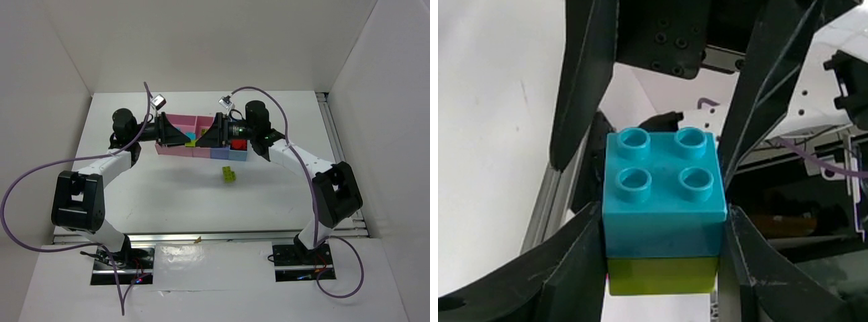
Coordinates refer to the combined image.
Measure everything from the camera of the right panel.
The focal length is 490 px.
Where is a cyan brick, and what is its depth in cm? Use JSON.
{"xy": [664, 188], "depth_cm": 12.8}
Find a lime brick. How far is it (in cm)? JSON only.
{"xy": [660, 274], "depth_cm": 13.7}
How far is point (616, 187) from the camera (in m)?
0.125
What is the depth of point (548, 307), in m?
0.082
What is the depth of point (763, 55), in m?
0.169
